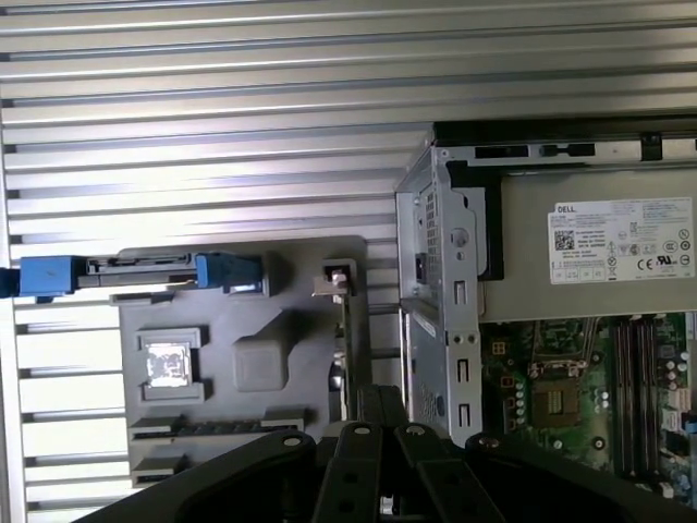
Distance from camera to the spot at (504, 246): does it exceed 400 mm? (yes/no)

no

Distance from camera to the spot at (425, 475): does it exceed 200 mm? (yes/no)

no

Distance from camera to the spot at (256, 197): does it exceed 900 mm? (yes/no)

no

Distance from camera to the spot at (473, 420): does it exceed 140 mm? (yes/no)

yes

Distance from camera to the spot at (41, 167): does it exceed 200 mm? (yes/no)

yes

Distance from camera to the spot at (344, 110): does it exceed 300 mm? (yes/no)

yes

